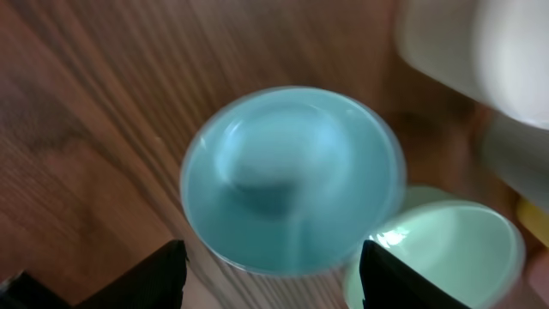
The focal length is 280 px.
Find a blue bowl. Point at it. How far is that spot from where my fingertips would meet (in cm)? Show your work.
Where the fingertips would meet: pixel (272, 253), depth ≈ 9.5 cm
Blue bowl: pixel (292, 179), depth ≈ 20.3 cm
Ahead = object depth - fingertip depth = 20.3 - 9.5 = 10.8 cm
Right of the fingertips ≈ 1.3 cm
Down from the fingertips ≈ -1.6 cm
Straight-line distance = sqrt(ahead^2 + right^2 + down^2) = sqrt(10.8^2 + 1.3^2 + (-1.6)^2) = 11.0 cm
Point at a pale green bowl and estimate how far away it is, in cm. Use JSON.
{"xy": [446, 249], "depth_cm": 23.5}
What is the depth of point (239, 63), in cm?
17.2
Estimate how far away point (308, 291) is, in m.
0.255
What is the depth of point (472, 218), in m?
0.206
